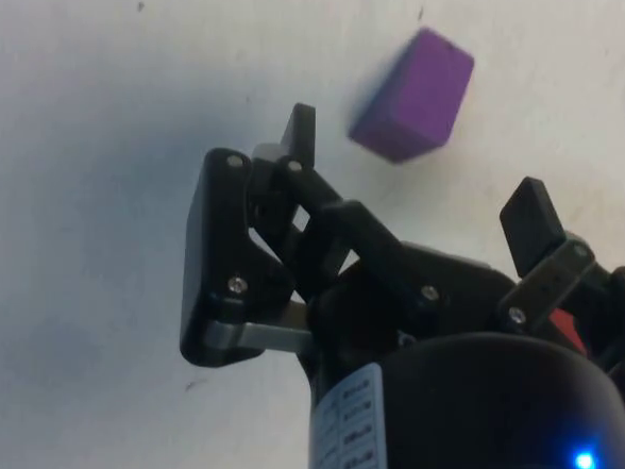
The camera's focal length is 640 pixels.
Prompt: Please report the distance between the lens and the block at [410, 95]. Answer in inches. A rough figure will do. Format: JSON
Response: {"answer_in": 10}

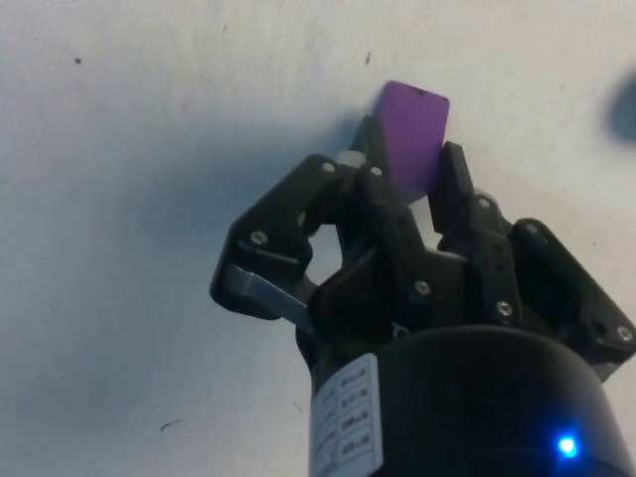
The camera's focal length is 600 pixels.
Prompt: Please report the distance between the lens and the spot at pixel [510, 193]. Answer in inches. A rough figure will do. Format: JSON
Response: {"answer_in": 11}

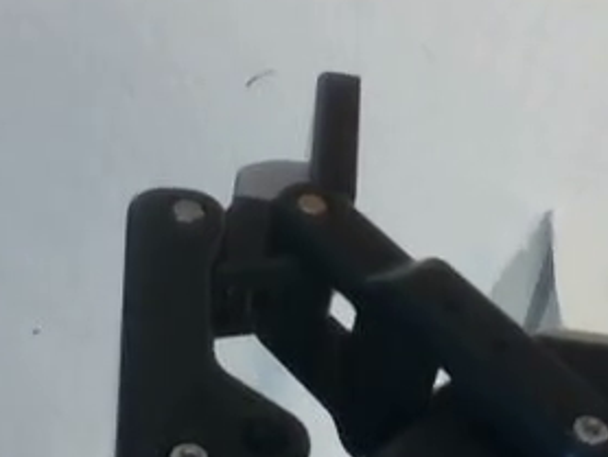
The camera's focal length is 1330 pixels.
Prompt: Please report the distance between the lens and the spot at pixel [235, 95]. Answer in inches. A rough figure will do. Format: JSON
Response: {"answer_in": 24}

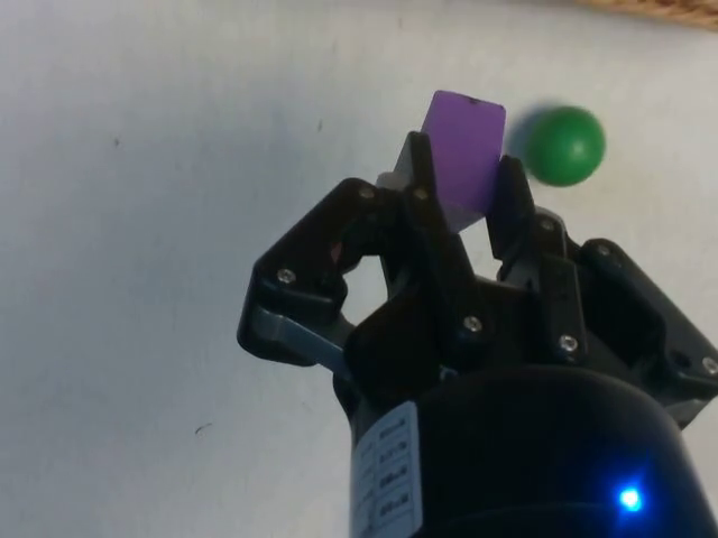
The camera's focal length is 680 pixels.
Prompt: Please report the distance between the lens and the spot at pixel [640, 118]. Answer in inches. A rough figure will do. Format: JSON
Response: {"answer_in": 16}

